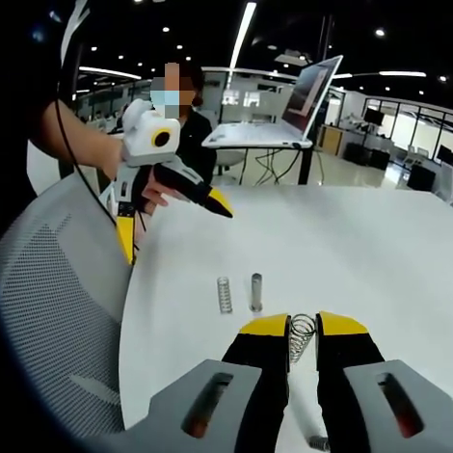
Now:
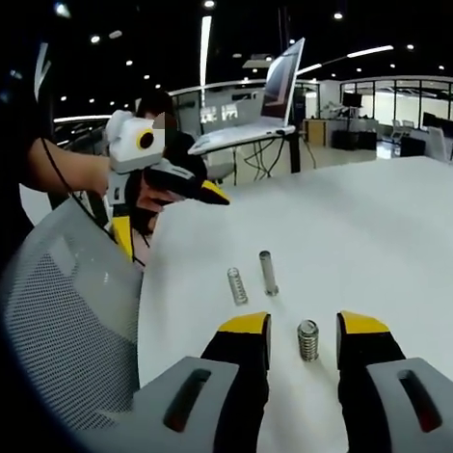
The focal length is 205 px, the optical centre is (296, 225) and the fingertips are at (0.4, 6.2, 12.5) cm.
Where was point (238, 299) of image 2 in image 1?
[223, 307]
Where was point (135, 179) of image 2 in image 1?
[144, 174]
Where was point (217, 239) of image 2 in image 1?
[213, 242]
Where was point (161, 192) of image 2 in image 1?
[167, 188]
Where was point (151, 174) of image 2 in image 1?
[161, 171]
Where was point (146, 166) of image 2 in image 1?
[158, 162]
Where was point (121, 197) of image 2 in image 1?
[128, 193]
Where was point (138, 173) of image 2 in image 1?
[148, 168]
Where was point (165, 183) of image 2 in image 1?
[173, 182]
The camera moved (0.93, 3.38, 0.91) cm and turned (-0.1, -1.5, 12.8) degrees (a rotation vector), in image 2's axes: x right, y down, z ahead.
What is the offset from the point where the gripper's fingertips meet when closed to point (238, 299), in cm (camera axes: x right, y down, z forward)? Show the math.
Match in image 1: (223, 307)
Lens distortion: too large to triangulate
Depth ~ 22.5 cm
Right of the camera ~ -7.0 cm
Down from the camera ~ 8.8 cm
From the fingertips = (right, down, depth) - fingertips = (-7.0, 8.8, 22.5) - (0.4, 6.2, 12.5) = (-7.4, 2.6, 10.0) cm
Between the fingers? no
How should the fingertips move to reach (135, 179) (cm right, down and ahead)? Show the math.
Match in image 1: (144, 174)
Lens distortion: too large to triangulate
Depth ~ 18.1 cm
Right of the camera ~ -19.1 cm
Down from the camera ~ -5.4 cm
From the fingertips = (right, down, depth) - fingertips = (-19.1, -5.4, 18.1) - (0.4, 6.2, 12.5) = (-19.5, -11.6, 5.6) cm
Between the fingers? no
